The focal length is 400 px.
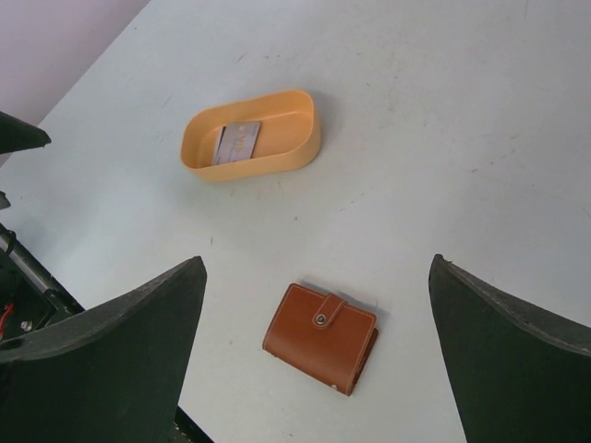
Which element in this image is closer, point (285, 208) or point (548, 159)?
point (548, 159)

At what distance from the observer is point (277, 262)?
1.548 feet

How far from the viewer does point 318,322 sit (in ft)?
1.324

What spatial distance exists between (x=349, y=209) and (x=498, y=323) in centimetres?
37.9

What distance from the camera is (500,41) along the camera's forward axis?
0.491 metres

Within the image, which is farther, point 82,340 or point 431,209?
point 431,209

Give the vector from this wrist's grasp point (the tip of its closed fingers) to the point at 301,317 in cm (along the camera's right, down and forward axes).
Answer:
(-0.1, 8.2, 26.5)

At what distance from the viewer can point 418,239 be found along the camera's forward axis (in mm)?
422

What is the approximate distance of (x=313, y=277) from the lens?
44.7 cm

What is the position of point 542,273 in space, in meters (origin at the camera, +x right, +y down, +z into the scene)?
(0.236, 0.050, 0.365)

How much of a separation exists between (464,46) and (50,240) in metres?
0.661

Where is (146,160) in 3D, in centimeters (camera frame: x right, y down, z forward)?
(-22.9, -9.4, 62.7)

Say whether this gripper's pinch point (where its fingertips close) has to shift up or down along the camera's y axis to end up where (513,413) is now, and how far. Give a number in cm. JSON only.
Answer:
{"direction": "down", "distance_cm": 2.5}

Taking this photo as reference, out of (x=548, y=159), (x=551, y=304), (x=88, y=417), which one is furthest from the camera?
(x=548, y=159)

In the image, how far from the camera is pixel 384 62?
0.542 meters

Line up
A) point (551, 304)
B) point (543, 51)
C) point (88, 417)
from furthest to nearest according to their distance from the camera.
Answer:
point (543, 51), point (551, 304), point (88, 417)

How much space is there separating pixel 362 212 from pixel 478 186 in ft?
0.429

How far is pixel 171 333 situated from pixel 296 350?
1.002 ft

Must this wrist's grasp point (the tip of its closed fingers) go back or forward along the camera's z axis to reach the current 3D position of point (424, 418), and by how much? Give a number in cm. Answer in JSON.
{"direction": "forward", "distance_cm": 20.3}

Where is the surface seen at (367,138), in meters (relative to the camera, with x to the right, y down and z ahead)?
(0.092, -0.104, 0.500)

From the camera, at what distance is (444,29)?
529 millimetres

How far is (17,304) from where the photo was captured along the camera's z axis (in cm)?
57.9

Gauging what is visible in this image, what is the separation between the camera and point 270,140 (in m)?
0.549

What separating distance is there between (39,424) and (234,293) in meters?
0.415

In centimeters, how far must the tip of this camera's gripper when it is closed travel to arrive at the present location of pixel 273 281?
32.0

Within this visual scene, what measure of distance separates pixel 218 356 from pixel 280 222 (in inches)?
6.67

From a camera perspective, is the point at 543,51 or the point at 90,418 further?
the point at 543,51
